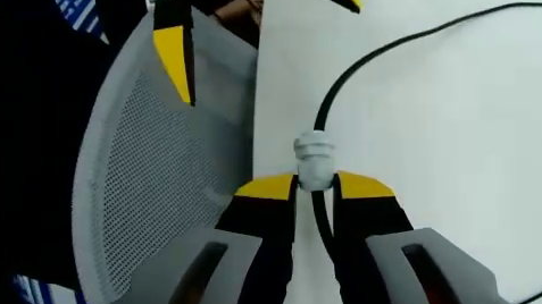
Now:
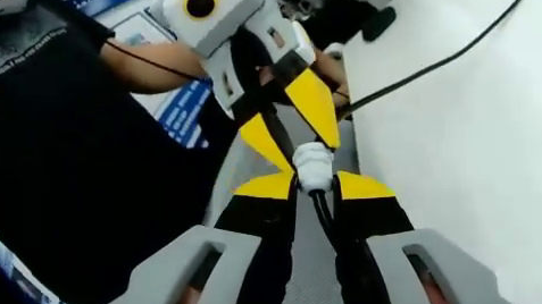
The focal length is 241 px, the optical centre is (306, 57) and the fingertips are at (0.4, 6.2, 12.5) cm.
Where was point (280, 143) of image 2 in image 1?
[187, 66]
